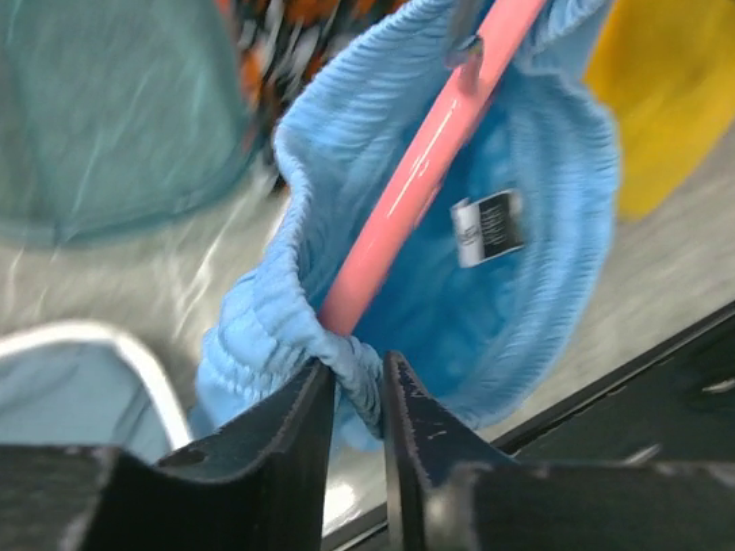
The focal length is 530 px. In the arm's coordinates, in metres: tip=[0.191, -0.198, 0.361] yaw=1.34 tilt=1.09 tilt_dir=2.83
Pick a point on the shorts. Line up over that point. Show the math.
Shorts: pixel (546, 241)
Spot straight below the gripper: (358, 361)
Gap right in the image ≈ 0.091 m
Gap up in the image ≈ 0.062 m
Image right, in the arm's axes = (cos(yaw), sin(yaw)) = (cos(1.34), sin(1.34)) = (0.229, 0.973)
Image up, in the arm's axes = (-sin(yaw), cos(yaw)) = (-0.973, 0.229)
Move = gap right * image right + gap up * image up = 0.091 * (0.229, 0.973) + 0.062 * (-0.973, 0.229) = (-0.039, 0.103) m
Target = tip + move = (0.191, -0.198) + (-0.039, 0.103) = (0.152, -0.095) m
Length of the move = sqrt((-0.039)^2 + 0.103^2) = 0.110 m
Lined up to begin with (within 0.02 m)? 0.110 >= 0.02, so no
